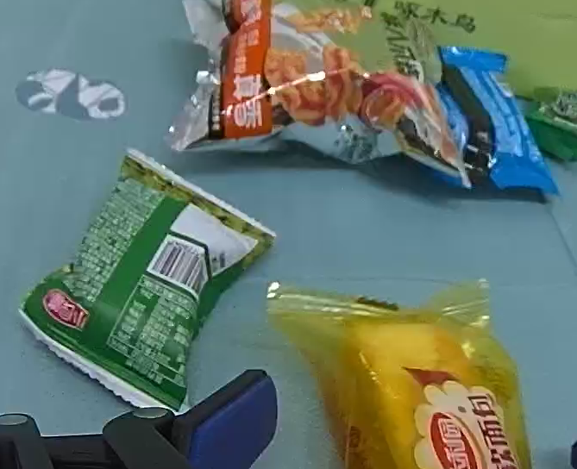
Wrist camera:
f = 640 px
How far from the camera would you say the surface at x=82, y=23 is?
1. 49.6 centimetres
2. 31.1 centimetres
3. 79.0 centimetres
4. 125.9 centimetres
2.
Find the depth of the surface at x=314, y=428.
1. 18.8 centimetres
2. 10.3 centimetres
1.
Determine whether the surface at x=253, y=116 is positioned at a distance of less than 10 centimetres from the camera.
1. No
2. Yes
1.
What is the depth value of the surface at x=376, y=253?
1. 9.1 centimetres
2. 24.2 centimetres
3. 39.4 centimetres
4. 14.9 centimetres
2.
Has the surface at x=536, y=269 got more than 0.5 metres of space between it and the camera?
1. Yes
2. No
2.
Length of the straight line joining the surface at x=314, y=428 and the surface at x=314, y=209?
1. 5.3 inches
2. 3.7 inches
2.
